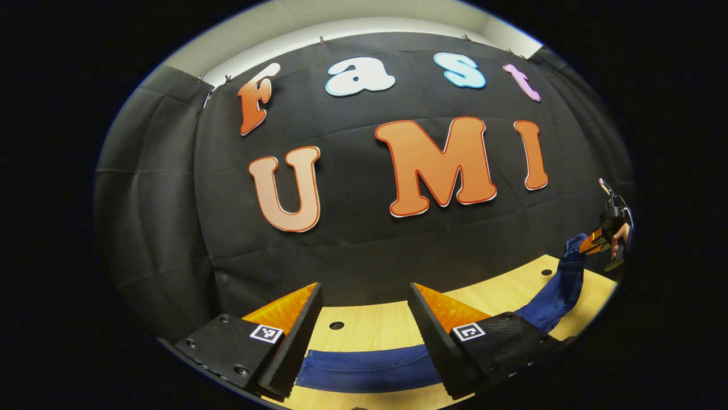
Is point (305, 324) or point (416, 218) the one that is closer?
point (305, 324)

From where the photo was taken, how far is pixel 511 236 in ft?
1.686

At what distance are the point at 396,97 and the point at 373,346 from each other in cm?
86.2

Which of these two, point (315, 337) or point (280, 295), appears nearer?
point (315, 337)

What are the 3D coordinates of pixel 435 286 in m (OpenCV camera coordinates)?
(0.275, 0.325, 0.593)

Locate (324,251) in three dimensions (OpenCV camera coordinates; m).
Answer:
(-0.127, 0.155, 0.579)

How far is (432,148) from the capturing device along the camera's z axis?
19.18 inches

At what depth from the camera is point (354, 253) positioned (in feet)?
1.887

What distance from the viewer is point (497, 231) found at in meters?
0.526

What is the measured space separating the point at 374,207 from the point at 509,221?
19.82 inches

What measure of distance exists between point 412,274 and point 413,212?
0.252 meters

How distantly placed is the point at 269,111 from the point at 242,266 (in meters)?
0.693

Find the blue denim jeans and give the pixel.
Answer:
(364, 367)

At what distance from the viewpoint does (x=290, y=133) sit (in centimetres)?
51.4

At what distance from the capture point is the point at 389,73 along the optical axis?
0.448m

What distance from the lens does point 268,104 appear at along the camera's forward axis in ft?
1.648

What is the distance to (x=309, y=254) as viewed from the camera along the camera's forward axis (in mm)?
586

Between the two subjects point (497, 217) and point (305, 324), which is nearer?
point (305, 324)
